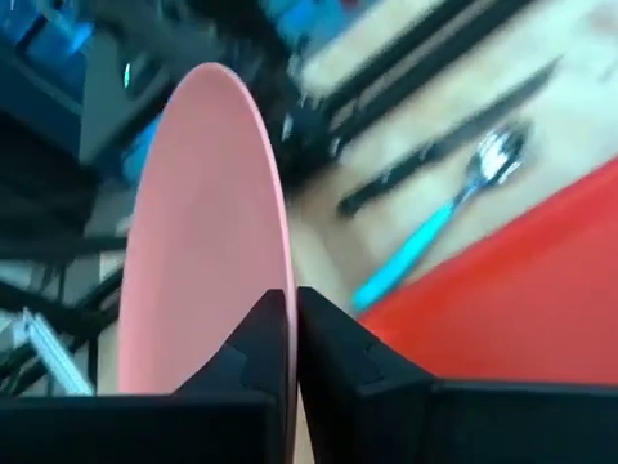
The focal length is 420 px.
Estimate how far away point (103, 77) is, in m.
0.930
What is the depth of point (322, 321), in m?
0.084
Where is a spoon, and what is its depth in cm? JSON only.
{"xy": [495, 161], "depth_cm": 33.9}
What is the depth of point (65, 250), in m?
0.466
